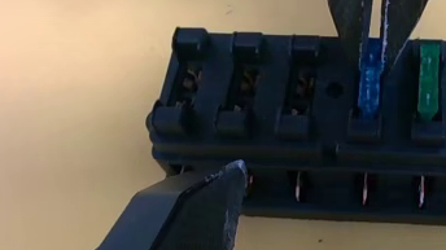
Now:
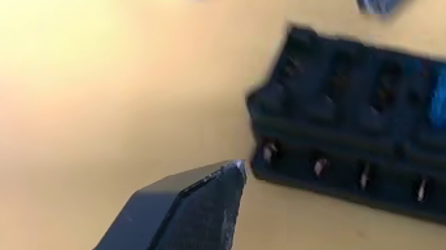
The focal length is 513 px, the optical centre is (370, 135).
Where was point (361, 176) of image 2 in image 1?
[294, 187]
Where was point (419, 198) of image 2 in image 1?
[363, 200]
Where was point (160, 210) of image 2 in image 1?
on the gripper
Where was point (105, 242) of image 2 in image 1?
on the gripper
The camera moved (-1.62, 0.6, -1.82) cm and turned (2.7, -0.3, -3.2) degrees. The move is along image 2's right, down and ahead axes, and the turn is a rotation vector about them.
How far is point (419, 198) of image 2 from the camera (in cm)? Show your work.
Same point in image 1: (363, 200)
Lens distortion: small
Without the rotation = (363, 200) rotated by (-2.7, 0.3, 3.2) degrees = (361, 224)
Parallax in x = 361 - 419 = -58 px
Pixels from centre = 361 - 370 = -9 px
Depth = (focal length * move right - pixels from centre * move ahead) / parallax = (513 * (-1.62) - (-9) * (-1.82)) / (-58) = (-831.06 - 16.38) / (-58) = -847.44 / (-58) = 14.6 cm
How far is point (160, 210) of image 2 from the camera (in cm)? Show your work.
Same point in image 1: it moves with the camera, so can't triangulate
Depth ~ 7.2 cm
